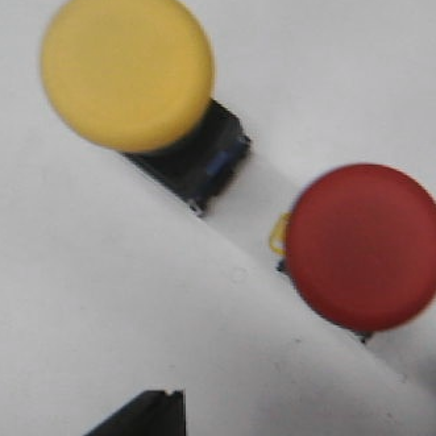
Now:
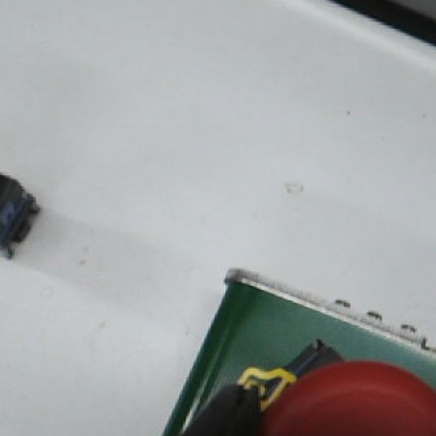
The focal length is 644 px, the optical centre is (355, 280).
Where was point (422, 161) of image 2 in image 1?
out of view
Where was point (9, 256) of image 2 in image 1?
[202, 214]
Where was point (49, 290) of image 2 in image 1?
[240, 272]
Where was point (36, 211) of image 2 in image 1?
[246, 156]
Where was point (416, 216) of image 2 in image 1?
out of view
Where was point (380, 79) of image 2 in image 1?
out of view
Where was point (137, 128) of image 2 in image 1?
[400, 64]
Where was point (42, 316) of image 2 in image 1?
[225, 307]
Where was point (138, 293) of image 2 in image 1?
hidden
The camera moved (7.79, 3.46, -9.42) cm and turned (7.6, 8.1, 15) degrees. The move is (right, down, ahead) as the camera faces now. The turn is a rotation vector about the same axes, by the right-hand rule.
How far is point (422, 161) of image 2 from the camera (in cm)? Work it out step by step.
Match in image 1: out of view, so can't triangulate
Depth ≈ 35.4 cm
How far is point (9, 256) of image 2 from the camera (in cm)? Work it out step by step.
Match in image 1: (202, 214)
Lens distortion: small
Without the rotation = (202, 214) rotated by (-7.6, -8.1, -15) degrees = (102, 354)
Parallax in y = 354 - 256 = 98 px
Pixels from centre = 354 - 280 = 74 px
Depth = (focal length × move down - pixels from centre × move ahead) / parallax = (644 × 3.46 - 74 × (-9.42)) / 98 = (2228.24 - (-697.08)) / 98 = 2925.32 / 98 = 29.9 cm
